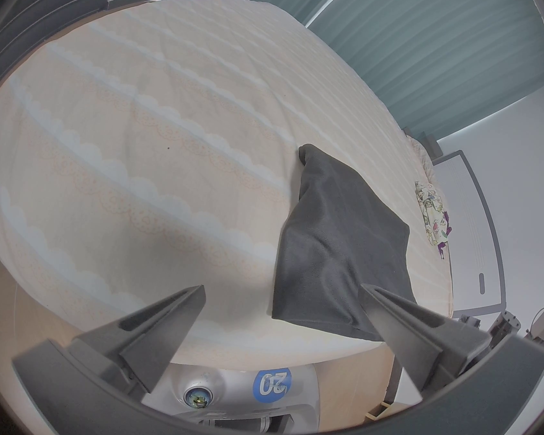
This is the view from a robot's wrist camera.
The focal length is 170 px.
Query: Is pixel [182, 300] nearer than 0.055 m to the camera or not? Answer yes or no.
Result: no
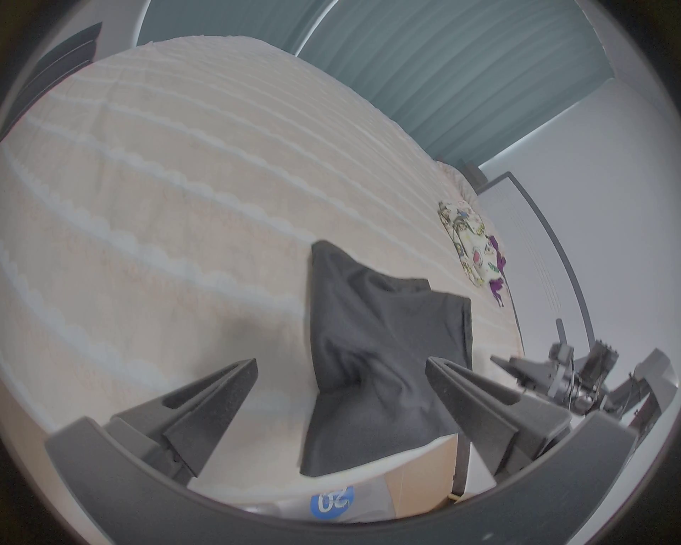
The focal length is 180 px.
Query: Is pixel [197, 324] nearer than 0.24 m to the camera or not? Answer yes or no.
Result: yes
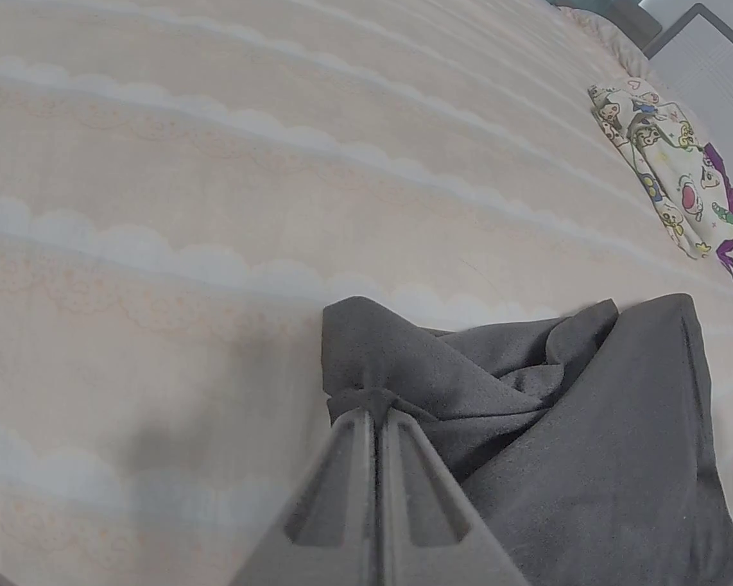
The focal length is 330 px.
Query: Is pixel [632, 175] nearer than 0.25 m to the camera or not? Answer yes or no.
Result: no
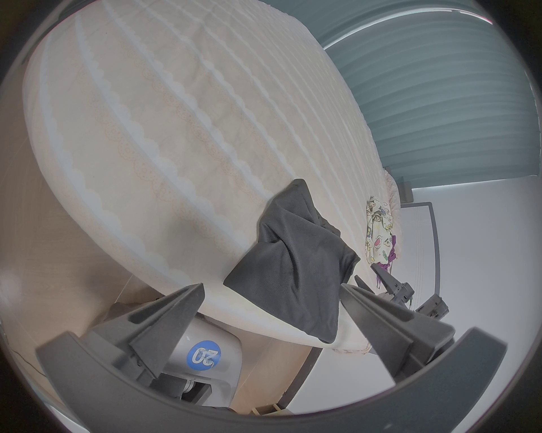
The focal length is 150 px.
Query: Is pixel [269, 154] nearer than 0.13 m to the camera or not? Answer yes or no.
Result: no
